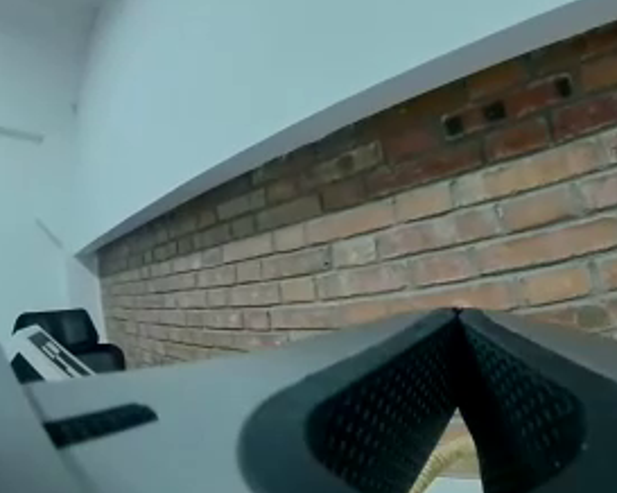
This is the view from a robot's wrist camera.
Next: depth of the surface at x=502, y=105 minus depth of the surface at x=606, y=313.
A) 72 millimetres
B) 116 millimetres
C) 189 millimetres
A)
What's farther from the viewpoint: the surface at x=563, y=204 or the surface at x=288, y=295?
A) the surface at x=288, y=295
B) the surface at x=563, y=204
A)
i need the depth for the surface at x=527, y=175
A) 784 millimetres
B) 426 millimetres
B)
